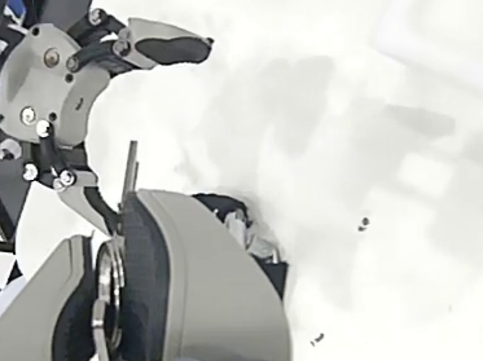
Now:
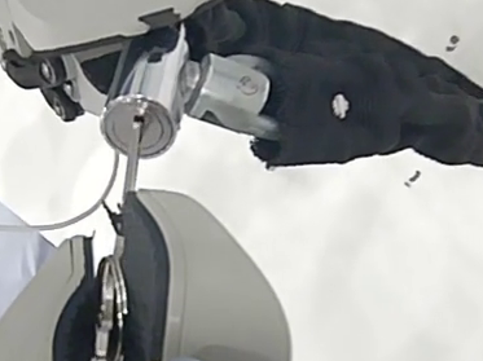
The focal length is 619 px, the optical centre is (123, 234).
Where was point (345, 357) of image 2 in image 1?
out of view
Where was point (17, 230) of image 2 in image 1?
hidden
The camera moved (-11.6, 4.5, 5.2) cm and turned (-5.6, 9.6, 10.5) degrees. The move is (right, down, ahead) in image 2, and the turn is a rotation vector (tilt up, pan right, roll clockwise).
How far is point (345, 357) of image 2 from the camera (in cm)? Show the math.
Match in image 1: out of view, so can't triangulate
Estimated depth ≈ 42.7 cm
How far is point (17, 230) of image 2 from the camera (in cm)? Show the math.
Match in image 1: hidden, so can't triangulate
Estimated depth ≈ 80.5 cm
